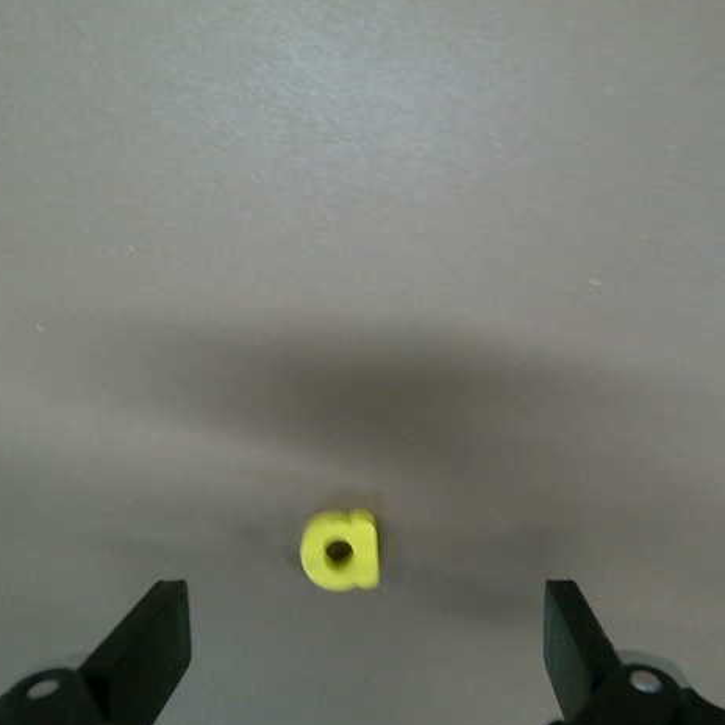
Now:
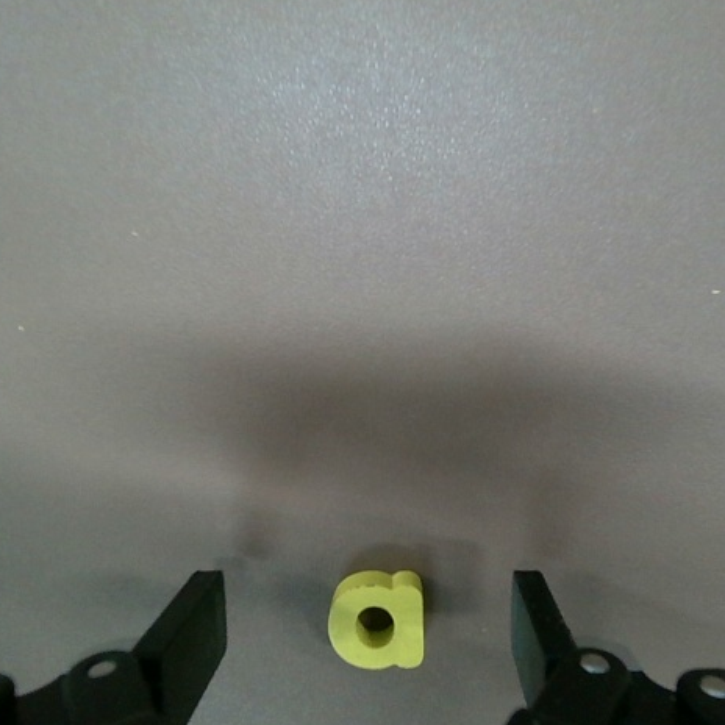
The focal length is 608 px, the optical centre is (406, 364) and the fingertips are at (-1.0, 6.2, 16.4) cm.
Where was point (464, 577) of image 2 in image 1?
[412, 514]
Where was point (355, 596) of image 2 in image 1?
[322, 531]
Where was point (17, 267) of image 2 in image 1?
[31, 278]
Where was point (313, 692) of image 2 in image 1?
[289, 611]
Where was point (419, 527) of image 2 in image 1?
[372, 475]
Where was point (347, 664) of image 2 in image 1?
[317, 587]
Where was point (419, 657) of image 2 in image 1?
[376, 580]
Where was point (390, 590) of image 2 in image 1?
[350, 527]
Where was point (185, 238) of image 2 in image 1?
[173, 251]
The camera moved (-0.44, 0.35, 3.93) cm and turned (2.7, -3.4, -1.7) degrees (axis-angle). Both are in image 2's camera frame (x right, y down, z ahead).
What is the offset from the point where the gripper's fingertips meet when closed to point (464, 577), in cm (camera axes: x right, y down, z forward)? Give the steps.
Match in image 1: (412, 514)
Lens distortion: small
Corrected for the turn = (412, 514) rotated by (-2.7, 3.4, 1.7) degrees = (444, 546)
Shift in y = 546 - 577 = -31 px
Pixels from centre = 546 - 364 = 182 px
Depth = (focal length · move down - pixels from centre · move ahead) / shift = (608 · 0.35 - 182 · 3.93) / (-31) = (212.8 - 715.26) / (-31) = -502.46 / (-31) = 16.2 cm
Right of the camera = (x - centre x) · depth / focal length = (464 - 406) · 16.2 / 608 = 1.5 cm
Down from the camera = (y - centre y) · depth / focal length = (577 - 364) · 16.2 / 608 = 5.7 cm
Offset = (right, down, depth) - fingertips = (1.5, 5.7, 16.2) - (-1.0, 6.2, 16.4) = (2.5, -0.5, -0.2) cm
Would closing now pinch that exact spot? maybe
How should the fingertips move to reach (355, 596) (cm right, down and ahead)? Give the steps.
Match in image 1: (322, 531)
Lens distortion: small
Corrected for the turn = (322, 531) rotated by (-2.7, 3.4, 1.7) degrees = (352, 559)
Shift in y = 559 - 596 = -37 px
Pixels from centre = 559 - 364 = 195 px
Depth = (focal length · move down - pixels from centre · move ahead) / shift = (608 · 0.35 - 195 · 3.93) / (-37) = (212.8 - 766.35) / (-37) = -553.55 / (-37) = 15.0 cm
Right of the camera = (x - centre x) · depth / focal length = (355 - 406) · 15.0 / 608 = -1.3 cm
Down from the camera = (y - centre y) · depth / focal length = (596 - 364) · 15.0 / 608 = 5.7 cm
Offset = (right, down, depth) - fingertips = (-1.3, 5.7, 15.0) - (-1.0, 6.2, 16.4) = (-0.3, -0.5, -1.4) cm
Would closing now pinch that exact spot? yes
